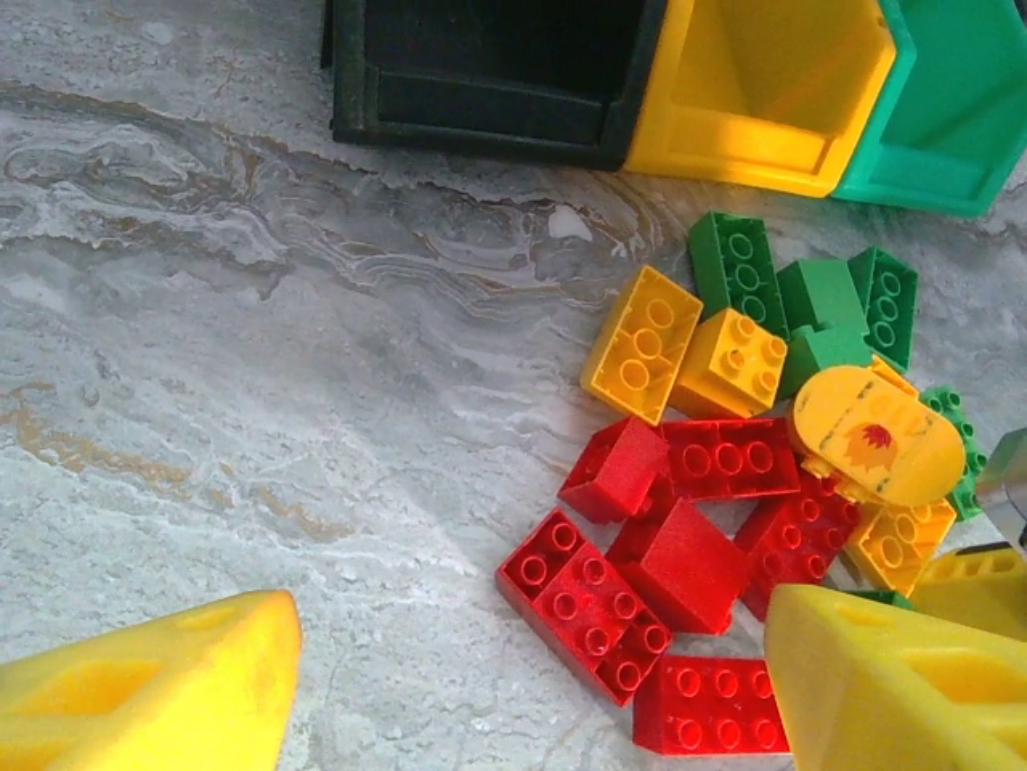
<question>To slide the green lego at [732, 261] away from the centre of the photo, which side of it should I push, left or right?</question>
<answer>left</answer>
<question>Would the green brick at [819, 289] be in the half of this photo touching the neighbouring image if the neighbour went on the left?</question>
<answer>no</answer>
